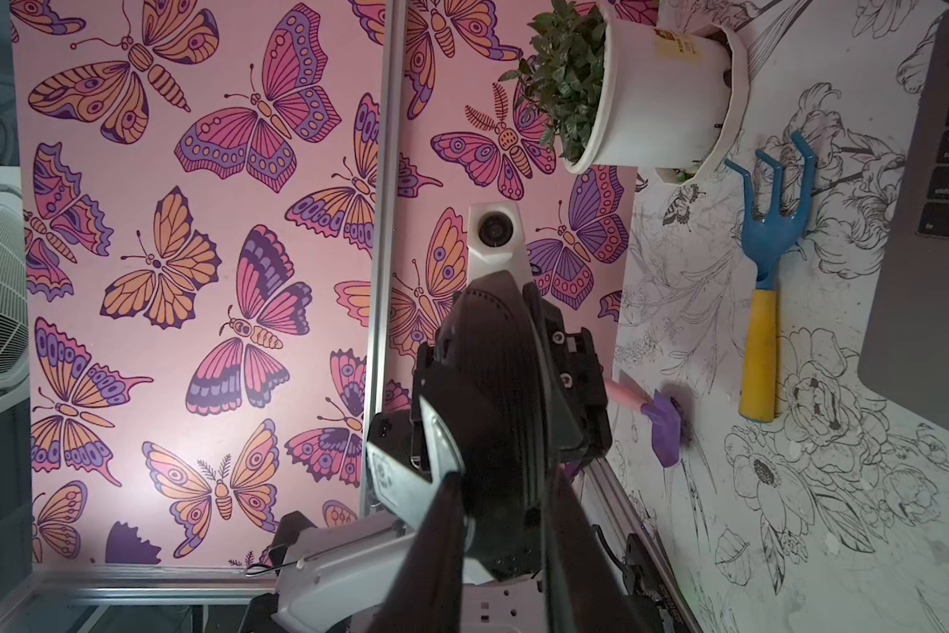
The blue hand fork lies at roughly 36 centimeters from the camera.
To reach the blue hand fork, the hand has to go right.
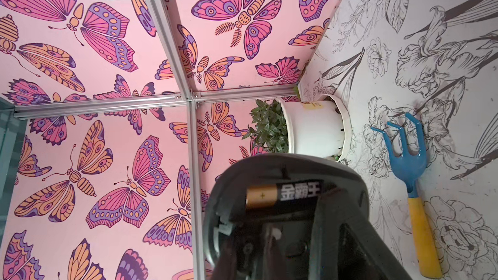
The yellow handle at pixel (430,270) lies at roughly 30 centimeters from the camera.
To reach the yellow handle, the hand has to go right.
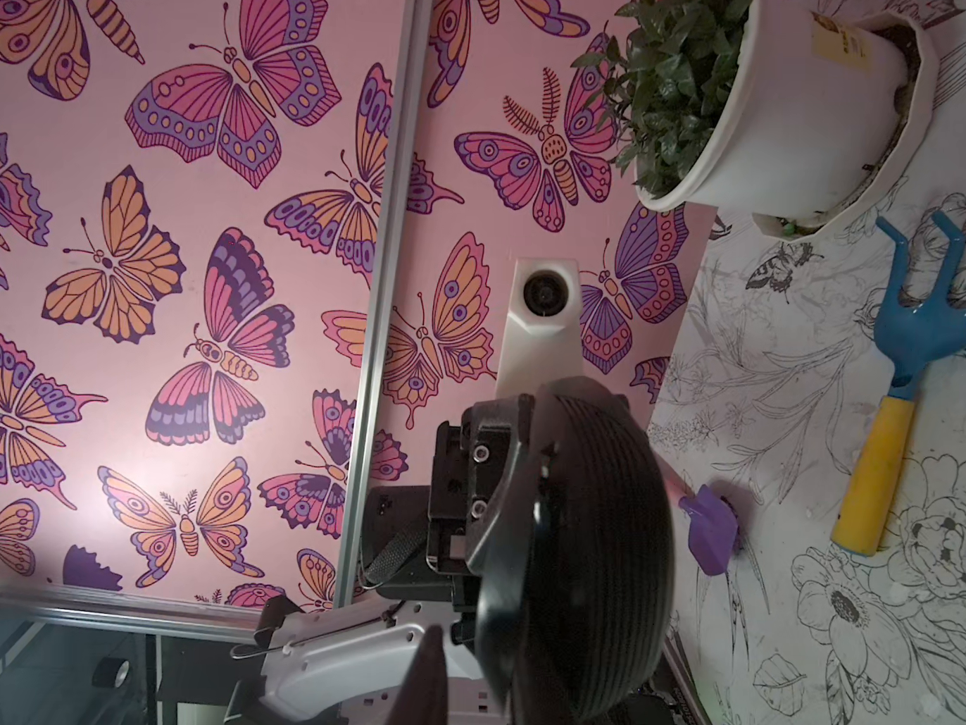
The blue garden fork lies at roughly 31 centimeters from the camera.
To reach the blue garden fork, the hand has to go right.
